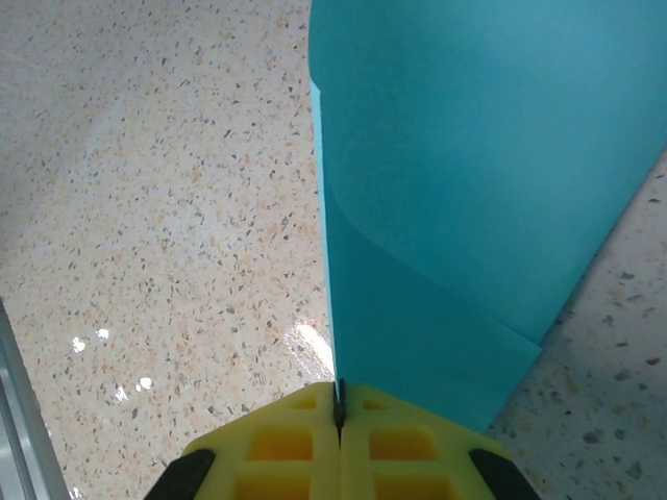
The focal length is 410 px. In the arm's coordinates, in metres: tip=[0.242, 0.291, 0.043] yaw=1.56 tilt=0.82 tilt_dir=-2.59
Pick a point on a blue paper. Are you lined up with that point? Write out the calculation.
Blue paper: at (490, 132)
Going straight down, the gripper lands at: (380, 394)
Offset right in the picture ≈ 0.034 m
Offset up in the picture ≈ 0.071 m
Picture right, in the arm's axes = (cos(yaw), sin(yaw)) = (cos(1.56), sin(1.56)) = (0.011, 1.000)
Picture up, in the arm's axes = (-sin(yaw), cos(yaw)) = (-1.000, 0.011)
Move = offset right × picture right + offset up × picture up = 0.034 × (0.011, 1.000) + 0.071 × (-1.000, 0.011) = (-0.071, 0.035) m
Goal = tip + move = (0.242, 0.291) + (-0.071, 0.035) = (0.171, 0.326) m
Length of the move = √((-0.071)² + 0.035²) = 0.079 m
Lined up (within 0.02 m)? 0.079 ≥ 0.02, so no
